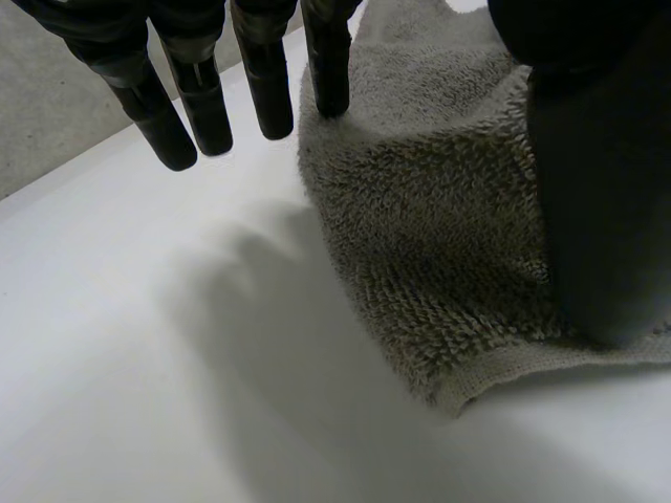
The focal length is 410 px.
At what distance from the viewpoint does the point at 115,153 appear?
1.744 feet

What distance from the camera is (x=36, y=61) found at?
0.535 m

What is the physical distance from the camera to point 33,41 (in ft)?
1.734

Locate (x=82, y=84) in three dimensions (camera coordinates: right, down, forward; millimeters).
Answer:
(-357, -240, 573)

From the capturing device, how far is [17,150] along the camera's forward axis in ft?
1.798

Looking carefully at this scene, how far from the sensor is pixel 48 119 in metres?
0.561

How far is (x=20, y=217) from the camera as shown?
1.550ft

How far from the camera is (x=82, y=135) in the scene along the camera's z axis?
1.935 feet

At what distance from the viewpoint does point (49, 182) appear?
1.745 feet

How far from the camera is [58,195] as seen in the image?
48.6 centimetres
